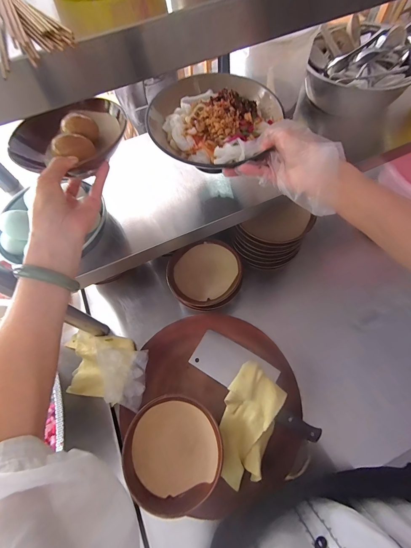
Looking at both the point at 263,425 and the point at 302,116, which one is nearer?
the point at 263,425

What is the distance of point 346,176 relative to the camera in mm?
306

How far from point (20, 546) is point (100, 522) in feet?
0.224

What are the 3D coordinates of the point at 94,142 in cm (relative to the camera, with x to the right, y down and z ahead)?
(-16.7, -19.9, 39.0)

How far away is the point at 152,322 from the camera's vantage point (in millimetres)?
713

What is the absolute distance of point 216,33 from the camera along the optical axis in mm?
489

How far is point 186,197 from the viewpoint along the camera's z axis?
0.509 metres

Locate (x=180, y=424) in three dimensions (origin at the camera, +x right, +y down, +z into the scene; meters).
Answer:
(-0.051, 0.315, 0.538)

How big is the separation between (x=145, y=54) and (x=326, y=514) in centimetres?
77.6

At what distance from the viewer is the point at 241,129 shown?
0.388 metres

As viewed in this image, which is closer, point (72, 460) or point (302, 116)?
point (72, 460)

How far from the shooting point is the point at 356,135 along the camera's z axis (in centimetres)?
67.2

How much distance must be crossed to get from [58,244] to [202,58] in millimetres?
508

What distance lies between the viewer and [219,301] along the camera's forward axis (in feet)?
2.081

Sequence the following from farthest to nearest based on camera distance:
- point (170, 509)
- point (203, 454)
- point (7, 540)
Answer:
point (203, 454) > point (170, 509) > point (7, 540)

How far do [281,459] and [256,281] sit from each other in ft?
1.469

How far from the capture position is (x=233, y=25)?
18.40 inches

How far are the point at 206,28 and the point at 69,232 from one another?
488 mm

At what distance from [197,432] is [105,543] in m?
0.340

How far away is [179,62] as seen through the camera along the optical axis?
0.549 m

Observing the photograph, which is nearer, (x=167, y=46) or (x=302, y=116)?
(x=167, y=46)

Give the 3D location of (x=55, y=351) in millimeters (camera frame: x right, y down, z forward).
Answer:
(-158, 82, 273)

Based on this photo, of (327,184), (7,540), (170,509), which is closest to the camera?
(7,540)
